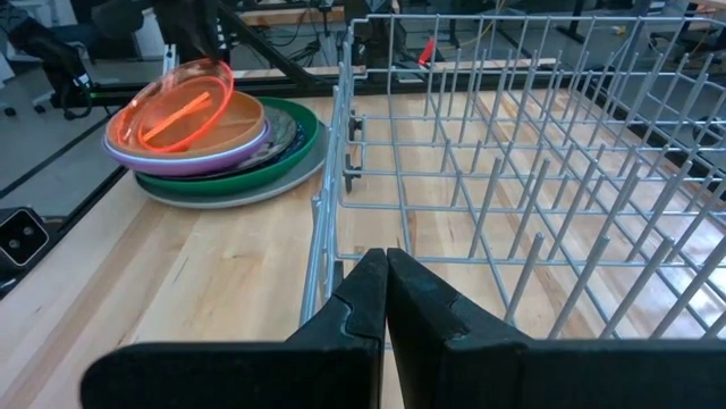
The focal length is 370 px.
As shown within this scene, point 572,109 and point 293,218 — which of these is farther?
point 572,109

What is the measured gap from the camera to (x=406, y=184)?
0.451 metres

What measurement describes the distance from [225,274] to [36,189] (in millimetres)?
2449

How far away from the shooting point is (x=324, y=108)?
0.665 m

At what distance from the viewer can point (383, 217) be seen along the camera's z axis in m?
0.404

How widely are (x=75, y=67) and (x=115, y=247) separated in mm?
529

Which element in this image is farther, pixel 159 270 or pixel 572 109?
pixel 572 109

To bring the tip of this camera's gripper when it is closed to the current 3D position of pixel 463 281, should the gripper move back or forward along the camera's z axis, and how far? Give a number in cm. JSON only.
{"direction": "forward", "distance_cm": 21.4}

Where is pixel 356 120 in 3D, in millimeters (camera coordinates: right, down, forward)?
(-7, -118, 543)

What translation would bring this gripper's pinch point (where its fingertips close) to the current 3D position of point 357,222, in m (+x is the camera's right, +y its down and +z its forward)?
(-0.014, 0.003, 0.289)

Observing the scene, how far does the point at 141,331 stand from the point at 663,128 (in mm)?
699

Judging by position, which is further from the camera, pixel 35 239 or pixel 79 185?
pixel 79 185

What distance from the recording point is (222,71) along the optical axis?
472 mm

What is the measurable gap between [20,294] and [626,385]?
0.453 metres

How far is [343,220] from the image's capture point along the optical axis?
0.401m

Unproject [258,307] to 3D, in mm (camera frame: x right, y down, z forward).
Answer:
(-87, 89, 312)

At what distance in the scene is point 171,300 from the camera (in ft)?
1.055

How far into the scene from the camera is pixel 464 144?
0.510 metres

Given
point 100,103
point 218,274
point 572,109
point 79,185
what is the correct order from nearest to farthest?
point 218,274 → point 572,109 → point 100,103 → point 79,185

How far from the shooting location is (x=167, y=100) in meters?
0.463

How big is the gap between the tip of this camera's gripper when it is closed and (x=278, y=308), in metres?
0.227

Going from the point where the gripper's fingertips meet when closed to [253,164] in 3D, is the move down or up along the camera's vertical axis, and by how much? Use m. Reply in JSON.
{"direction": "up", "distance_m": 0.062}

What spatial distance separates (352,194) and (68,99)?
0.658 m

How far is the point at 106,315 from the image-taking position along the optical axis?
1.020ft

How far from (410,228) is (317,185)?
138 mm

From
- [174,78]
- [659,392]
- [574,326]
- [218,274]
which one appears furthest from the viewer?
[174,78]

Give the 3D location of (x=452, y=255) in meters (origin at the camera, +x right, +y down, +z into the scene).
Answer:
(0.086, 0.051, 0.351)
